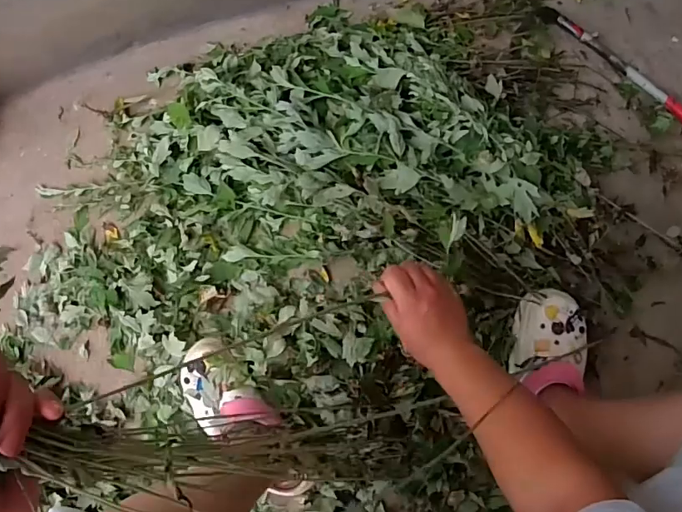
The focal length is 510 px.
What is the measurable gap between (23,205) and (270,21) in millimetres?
550

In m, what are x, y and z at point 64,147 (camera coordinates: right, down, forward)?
(-0.484, -0.200, 0.794)

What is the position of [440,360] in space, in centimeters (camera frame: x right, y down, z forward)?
(9.5, 9.7, 47.2)

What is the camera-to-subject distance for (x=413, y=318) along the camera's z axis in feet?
1.598

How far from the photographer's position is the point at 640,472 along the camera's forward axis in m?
0.412

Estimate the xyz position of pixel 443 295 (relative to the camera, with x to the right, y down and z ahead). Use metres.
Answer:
(0.103, 0.039, 0.501)

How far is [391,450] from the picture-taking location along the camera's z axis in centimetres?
66.4

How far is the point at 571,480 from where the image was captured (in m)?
0.317

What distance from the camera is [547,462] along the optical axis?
32.9 centimetres

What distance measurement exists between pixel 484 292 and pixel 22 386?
61.0 cm

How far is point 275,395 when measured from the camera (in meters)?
0.652

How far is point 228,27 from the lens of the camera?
2.674ft

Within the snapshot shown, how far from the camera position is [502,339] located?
692 mm

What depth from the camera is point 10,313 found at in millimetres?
751
